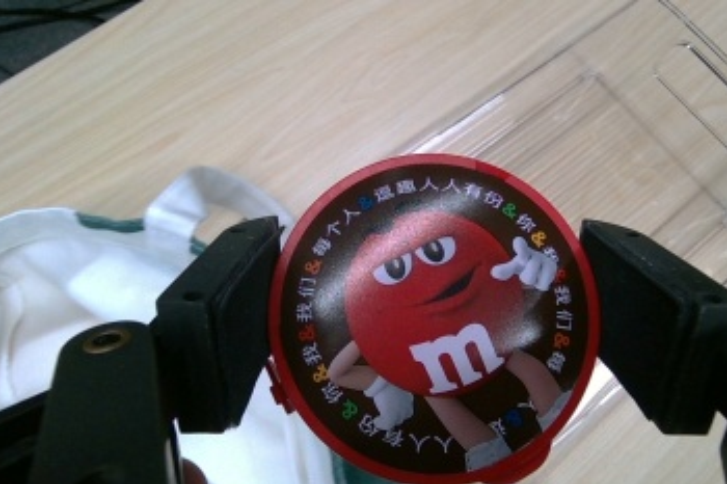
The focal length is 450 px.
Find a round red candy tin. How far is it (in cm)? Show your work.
Position in the image: (433, 296)
Edge pixels: (271, 319), (597, 319)
Span in pixels = 597 - 271 = 326 px
Actual span ~ 5.6 cm
Depth = focal length * actual span / span in pixels = 450 * 5.6 / 326 = 7.7 cm
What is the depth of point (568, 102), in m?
0.34
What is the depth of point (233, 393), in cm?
6.9
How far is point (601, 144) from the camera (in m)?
0.33
